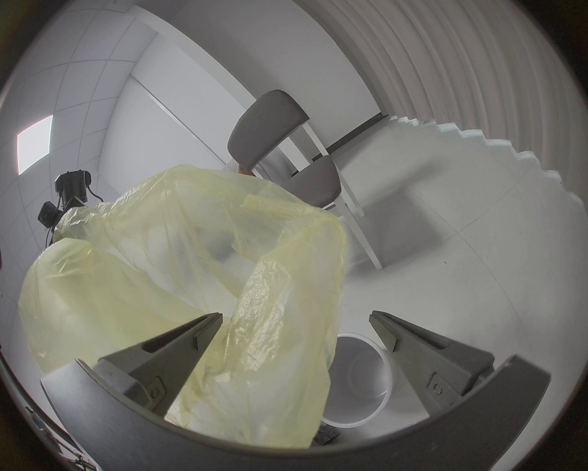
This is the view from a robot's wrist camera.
The camera sees the point at (x=426, y=285) at a depth of 454 mm.
The 3D distance between the point at (x=193, y=111) and the point at (x=326, y=112) comes to 1664 mm.
The vector from the point at (x=424, y=217) to the point at (x=426, y=285) has a length of 331 mm.
